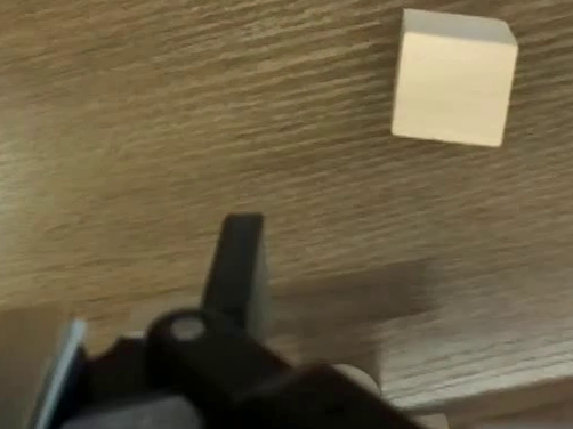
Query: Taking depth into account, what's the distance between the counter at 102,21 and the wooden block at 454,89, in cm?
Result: 11.2 cm
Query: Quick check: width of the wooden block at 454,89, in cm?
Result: 3.1 cm
